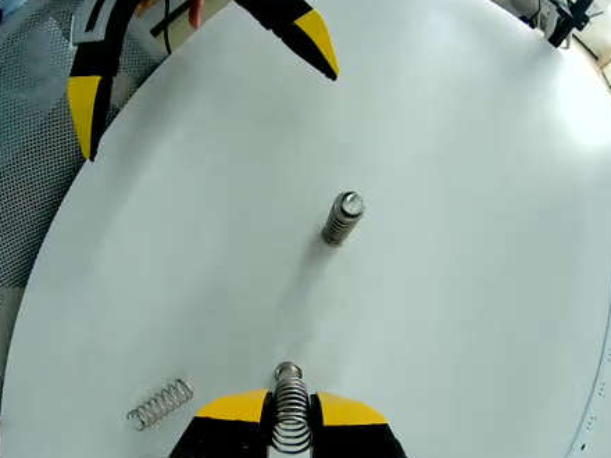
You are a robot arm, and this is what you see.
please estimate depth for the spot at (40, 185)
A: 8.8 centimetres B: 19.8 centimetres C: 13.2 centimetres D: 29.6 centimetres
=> B
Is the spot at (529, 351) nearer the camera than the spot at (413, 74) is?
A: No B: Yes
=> B
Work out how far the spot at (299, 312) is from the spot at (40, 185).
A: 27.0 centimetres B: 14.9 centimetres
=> A
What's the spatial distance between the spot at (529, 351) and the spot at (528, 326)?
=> 2.3 centimetres.
